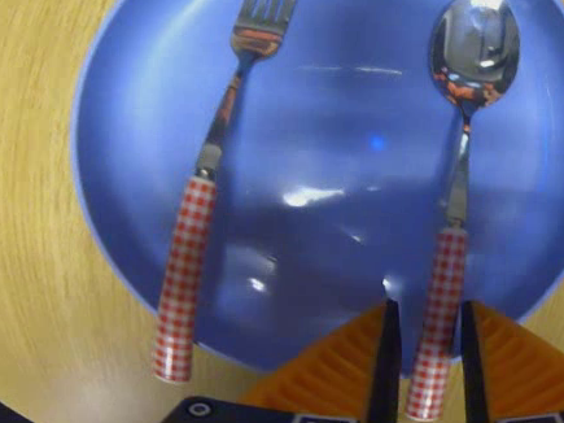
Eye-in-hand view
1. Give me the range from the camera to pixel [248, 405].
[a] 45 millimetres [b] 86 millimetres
[b]
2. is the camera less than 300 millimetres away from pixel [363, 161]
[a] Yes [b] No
[a]
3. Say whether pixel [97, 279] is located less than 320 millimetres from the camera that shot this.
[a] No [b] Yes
[b]
